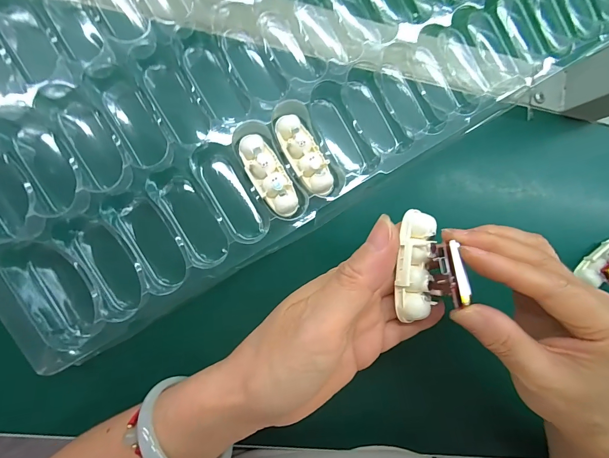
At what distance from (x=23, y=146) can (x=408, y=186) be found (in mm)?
281

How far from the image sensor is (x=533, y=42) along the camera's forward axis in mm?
283

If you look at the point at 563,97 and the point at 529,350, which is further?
the point at 563,97

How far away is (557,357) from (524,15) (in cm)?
28.1

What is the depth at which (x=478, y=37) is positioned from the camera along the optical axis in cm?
28.2

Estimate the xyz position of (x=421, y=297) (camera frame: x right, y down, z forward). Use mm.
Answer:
(65, 38, 180)

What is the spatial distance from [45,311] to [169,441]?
0.398ft

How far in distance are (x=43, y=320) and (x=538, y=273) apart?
28.6 cm

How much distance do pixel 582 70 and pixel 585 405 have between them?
0.263 m

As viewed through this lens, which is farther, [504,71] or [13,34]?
[504,71]

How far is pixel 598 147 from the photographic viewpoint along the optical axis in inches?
11.62

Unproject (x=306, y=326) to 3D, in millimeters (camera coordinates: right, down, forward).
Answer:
(1, 41, 136)

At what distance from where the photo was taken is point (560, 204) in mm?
290

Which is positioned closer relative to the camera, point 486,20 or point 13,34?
point 13,34

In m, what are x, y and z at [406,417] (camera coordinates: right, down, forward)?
(0.087, 0.160, 0.277)

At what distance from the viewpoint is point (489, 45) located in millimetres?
281

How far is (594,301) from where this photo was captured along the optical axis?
0.508ft

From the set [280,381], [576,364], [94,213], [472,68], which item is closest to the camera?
[280,381]

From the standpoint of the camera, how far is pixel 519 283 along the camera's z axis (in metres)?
0.161

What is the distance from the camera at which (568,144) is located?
291 mm

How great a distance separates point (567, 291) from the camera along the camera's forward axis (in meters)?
0.155

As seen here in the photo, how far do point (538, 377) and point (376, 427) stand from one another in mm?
155

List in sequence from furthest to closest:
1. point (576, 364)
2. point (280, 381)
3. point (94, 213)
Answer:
point (94, 213), point (576, 364), point (280, 381)
